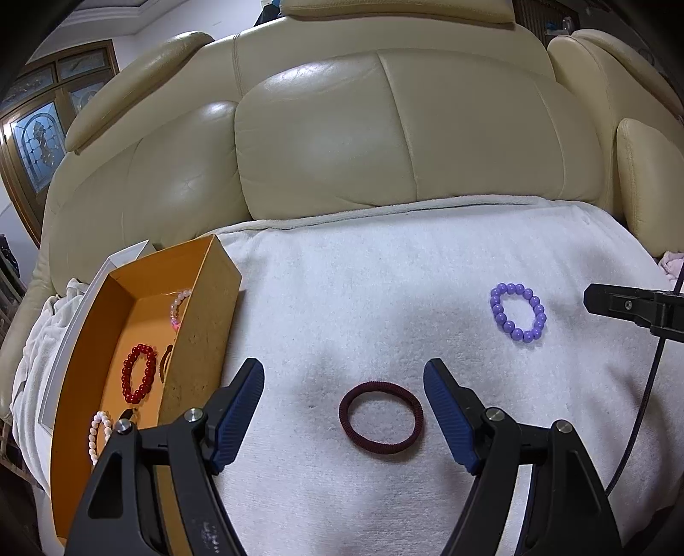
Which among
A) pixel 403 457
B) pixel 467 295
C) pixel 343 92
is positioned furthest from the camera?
pixel 343 92

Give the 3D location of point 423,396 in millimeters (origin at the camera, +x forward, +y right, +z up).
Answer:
(157, 54, -68)

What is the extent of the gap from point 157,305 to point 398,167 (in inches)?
13.68

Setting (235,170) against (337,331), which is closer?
(337,331)

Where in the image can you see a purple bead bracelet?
(517, 312)

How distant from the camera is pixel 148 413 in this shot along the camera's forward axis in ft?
0.58

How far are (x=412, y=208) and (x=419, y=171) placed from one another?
0.161ft

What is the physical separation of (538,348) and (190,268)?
0.34 meters

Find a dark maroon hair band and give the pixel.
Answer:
[380,417]

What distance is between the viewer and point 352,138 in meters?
0.29

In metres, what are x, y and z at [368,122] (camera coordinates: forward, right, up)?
(0.283, 0.034, 0.218)

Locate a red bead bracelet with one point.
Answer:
(139, 378)

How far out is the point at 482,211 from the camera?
29.4cm

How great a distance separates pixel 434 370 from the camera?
103 millimetres

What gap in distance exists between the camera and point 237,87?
0.37 m

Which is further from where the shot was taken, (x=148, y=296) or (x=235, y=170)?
(x=235, y=170)

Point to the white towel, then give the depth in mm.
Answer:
(384, 299), 220 mm

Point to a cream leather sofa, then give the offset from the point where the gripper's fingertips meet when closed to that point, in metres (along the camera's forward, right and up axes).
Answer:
[384, 149], offset (0.159, 0.055, 0.214)

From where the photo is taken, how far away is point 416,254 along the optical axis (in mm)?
254

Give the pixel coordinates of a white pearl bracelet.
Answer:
(98, 433)

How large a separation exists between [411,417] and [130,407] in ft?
0.86

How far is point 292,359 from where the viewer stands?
19.7 centimetres

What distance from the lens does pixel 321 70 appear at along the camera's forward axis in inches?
11.23
